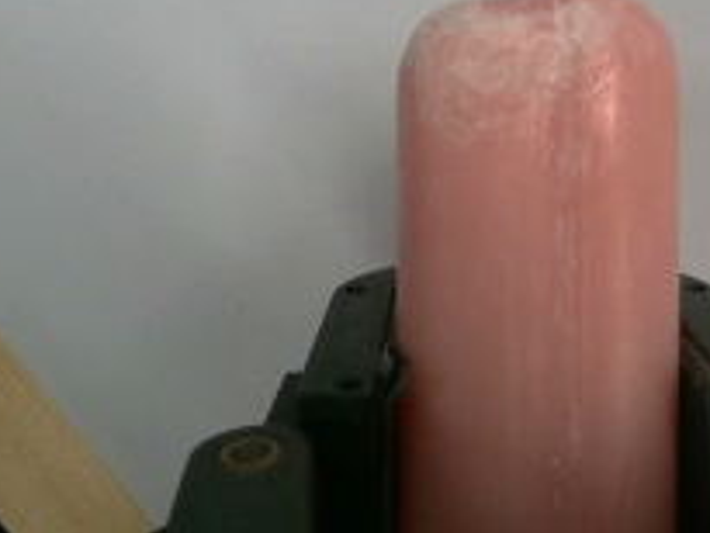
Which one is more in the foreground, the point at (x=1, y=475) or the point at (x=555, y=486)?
Of the two, the point at (x=1, y=475) and the point at (x=555, y=486), the one nearest the camera is the point at (x=555, y=486).
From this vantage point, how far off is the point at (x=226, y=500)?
The range from the camera to the point at (x=226, y=500) is 0.066 m.
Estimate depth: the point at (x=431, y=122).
The point at (x=431, y=122) sits 0.075 m from the camera.
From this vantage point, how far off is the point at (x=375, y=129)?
The range from the camera to the point at (x=375, y=129) is 0.133 m.
